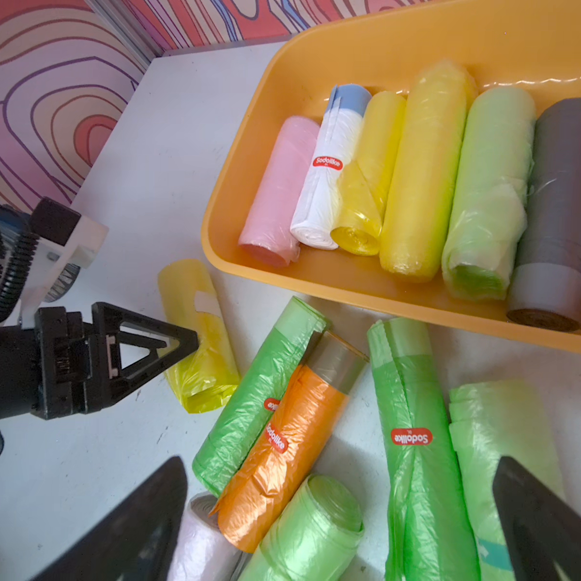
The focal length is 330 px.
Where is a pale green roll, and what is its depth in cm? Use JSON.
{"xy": [488, 212], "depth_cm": 21.1}
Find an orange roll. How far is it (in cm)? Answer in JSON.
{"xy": [259, 491], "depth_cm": 22.7}
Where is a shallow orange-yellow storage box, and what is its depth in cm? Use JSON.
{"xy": [556, 47], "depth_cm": 26.0}
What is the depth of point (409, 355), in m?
0.218
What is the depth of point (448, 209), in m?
0.247
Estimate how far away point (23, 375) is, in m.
0.210
